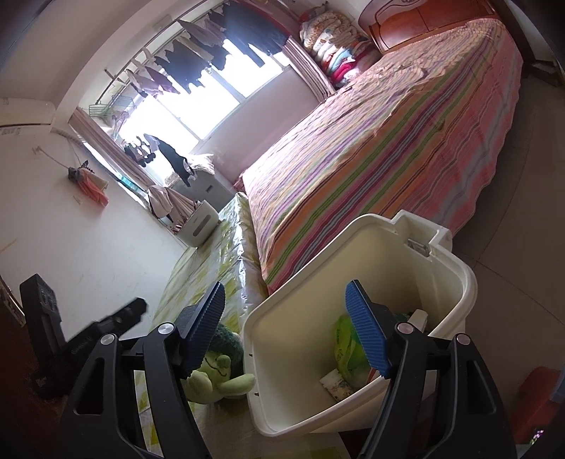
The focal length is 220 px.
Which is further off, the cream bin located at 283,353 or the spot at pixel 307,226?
The spot at pixel 307,226.

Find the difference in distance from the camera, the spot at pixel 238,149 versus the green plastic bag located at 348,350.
236.1 cm.

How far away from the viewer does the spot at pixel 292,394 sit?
19.1 cm.

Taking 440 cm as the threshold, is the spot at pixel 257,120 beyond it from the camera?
No.

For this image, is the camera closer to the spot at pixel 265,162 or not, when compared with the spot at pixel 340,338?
No.

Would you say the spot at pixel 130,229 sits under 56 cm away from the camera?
No.

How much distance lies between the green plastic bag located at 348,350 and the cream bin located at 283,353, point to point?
8.3 cm.

